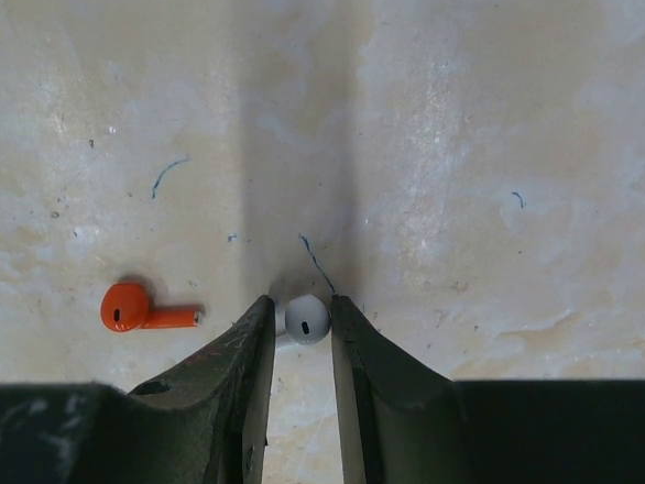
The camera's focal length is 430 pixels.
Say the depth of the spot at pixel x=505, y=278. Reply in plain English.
Around 14.6 centimeters.

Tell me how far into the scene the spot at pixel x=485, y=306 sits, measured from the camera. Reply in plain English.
15.1 centimeters, roughly.

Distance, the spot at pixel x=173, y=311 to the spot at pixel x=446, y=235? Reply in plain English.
Approximately 9.6 centimeters.

